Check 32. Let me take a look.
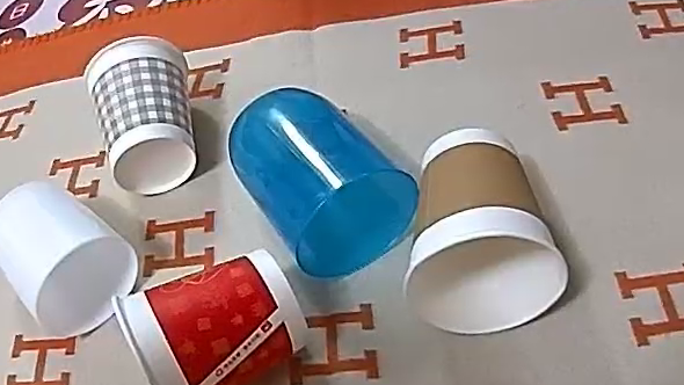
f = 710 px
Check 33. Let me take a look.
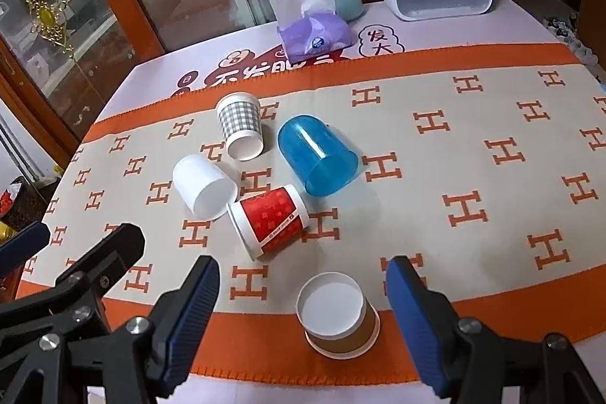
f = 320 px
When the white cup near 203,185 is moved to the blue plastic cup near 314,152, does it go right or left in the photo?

right

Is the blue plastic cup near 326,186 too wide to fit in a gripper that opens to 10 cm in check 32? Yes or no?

no

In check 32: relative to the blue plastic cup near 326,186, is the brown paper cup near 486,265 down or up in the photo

down

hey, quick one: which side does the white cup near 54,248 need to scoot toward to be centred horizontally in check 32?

right

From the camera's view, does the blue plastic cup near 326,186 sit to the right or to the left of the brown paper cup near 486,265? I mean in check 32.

left

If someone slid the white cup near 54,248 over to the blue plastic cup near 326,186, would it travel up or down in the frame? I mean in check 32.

up

